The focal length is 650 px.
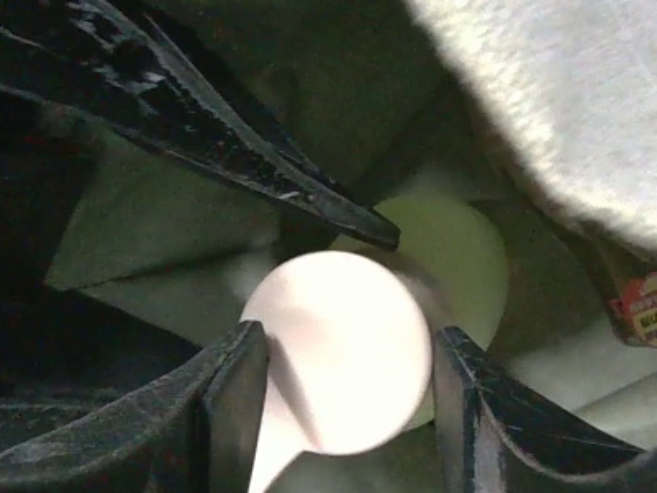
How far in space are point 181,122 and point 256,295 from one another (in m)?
0.050

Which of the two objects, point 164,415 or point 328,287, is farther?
point 328,287

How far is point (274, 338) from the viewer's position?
0.156 metres

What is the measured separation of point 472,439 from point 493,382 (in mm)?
10

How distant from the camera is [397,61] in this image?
297 mm

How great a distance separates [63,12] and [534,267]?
0.242 m

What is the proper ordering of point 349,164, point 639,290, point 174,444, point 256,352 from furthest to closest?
point 349,164
point 639,290
point 256,352
point 174,444

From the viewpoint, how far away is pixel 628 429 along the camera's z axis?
0.270m

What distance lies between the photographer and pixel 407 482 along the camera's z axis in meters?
0.266

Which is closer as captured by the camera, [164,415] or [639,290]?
[164,415]

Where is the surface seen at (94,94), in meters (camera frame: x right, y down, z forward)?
(-0.040, -0.026, 0.112)

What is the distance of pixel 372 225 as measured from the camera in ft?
0.517

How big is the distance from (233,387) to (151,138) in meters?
0.049

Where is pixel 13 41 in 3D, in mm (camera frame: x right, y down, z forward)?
(-48, -32, 103)

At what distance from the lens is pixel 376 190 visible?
330 mm

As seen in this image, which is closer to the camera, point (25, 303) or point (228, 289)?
point (25, 303)

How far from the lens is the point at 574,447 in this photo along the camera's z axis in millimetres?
78

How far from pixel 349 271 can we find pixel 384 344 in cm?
1.9

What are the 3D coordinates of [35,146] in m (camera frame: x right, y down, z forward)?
(-0.062, -0.021, 0.142)

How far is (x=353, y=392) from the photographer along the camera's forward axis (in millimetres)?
149

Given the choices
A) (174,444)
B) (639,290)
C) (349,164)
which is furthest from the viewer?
(349,164)

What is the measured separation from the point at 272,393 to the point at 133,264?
0.409 feet

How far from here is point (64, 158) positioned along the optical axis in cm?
15.3
